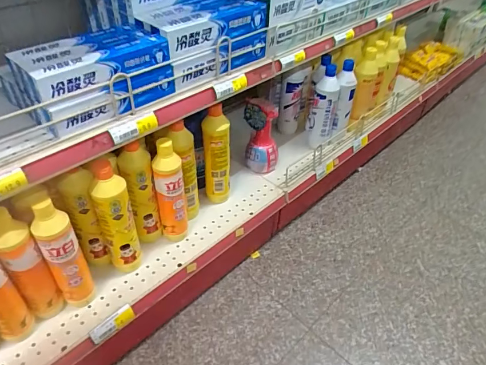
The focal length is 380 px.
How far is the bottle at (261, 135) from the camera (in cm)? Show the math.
Endpoints: (261, 98), (261, 174)
Real size: about 19.2 cm
Size in the image = 174 - 98 = 76 px
Depth = focal length * real size / size in the image = 380 * 19.2 / 76 = 96.0 cm
